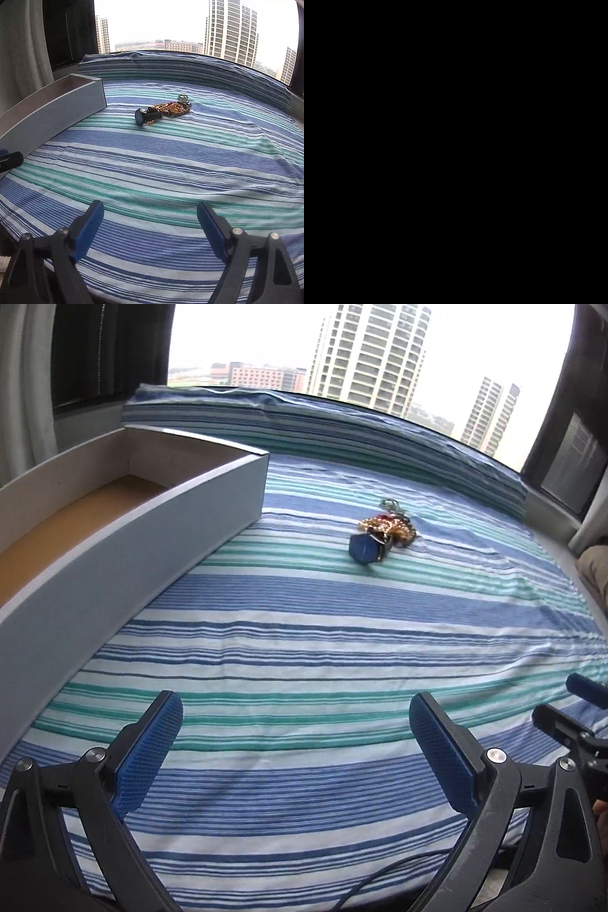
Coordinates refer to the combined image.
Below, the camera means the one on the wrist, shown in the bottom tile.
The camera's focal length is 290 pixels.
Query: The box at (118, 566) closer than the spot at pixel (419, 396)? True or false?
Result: True.
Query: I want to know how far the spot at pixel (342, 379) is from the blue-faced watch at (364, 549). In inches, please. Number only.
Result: 24.9
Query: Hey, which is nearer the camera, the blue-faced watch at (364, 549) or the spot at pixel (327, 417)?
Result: blue-faced watch at (364, 549)
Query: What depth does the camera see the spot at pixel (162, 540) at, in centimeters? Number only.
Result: 23.8
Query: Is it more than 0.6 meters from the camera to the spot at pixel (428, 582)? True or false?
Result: False.
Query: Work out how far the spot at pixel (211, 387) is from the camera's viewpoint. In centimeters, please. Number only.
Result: 56.2
